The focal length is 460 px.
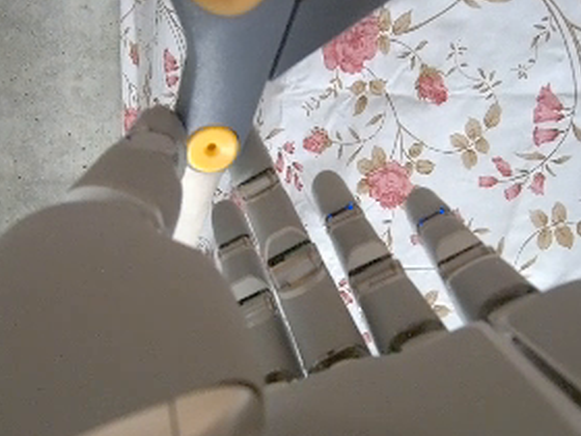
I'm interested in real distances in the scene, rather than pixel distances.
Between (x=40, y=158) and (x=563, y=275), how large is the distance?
91.2 centimetres

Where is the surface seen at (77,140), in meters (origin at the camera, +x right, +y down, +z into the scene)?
(-0.451, -0.149, 0.976)

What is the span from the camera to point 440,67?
563 mm

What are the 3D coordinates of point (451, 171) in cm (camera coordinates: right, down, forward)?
(19.5, -5.0, 57.3)

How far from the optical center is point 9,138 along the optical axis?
0.859 metres

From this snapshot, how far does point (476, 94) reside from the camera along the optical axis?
0.549m

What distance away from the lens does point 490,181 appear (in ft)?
1.814

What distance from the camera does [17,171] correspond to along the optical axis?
0.885 meters

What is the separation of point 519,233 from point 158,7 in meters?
0.656

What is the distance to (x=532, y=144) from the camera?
524 millimetres

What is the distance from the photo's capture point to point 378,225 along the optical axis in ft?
2.045

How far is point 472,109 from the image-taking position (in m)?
0.553

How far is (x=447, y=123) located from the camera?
56.9 cm

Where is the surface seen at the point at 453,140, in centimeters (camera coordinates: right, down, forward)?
(19.4, -8.4, 56.7)
